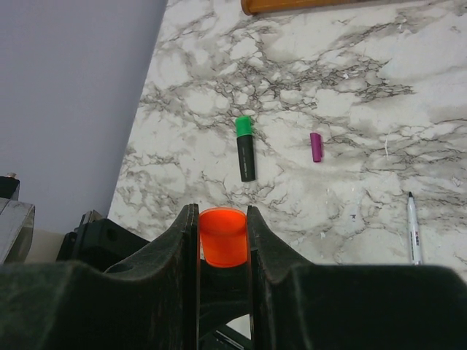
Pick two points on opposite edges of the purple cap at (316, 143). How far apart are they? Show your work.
True size ≈ 4.1 cm
Edge pixels: (315, 133), (318, 162)
Size in the image = √((318 − 315)² + (162 − 133)²) = 29 px
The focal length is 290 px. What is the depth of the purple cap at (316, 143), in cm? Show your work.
Distance from the camera = focal length × true size / size in the image = 290 × 4.1 / 29 = 41.0 cm
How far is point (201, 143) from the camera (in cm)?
53.0
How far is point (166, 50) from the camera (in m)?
0.642
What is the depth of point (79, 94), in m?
0.607
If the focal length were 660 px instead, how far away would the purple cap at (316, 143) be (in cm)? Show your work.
Distance from the camera = focal length × true size / size in the image = 660 × 4.1 / 29 = 93.3 cm
